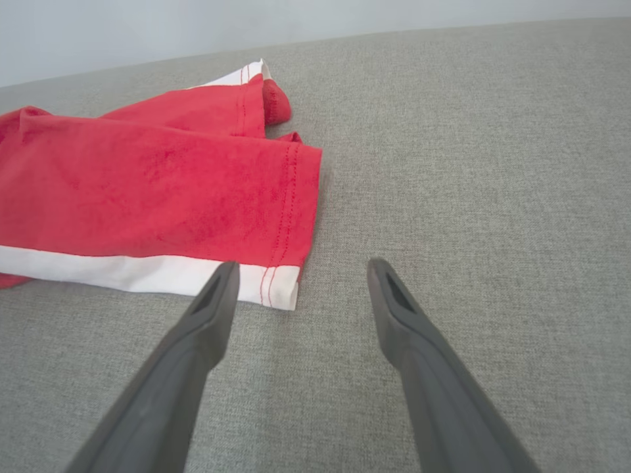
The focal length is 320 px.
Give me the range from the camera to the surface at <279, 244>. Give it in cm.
about 17.1 cm

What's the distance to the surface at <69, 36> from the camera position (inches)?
about 20.6 in

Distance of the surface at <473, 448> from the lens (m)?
about 0.053 m

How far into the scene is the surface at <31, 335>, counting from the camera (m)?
about 0.181 m

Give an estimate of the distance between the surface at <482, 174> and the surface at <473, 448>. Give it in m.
about 0.174 m

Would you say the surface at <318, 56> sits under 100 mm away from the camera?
no

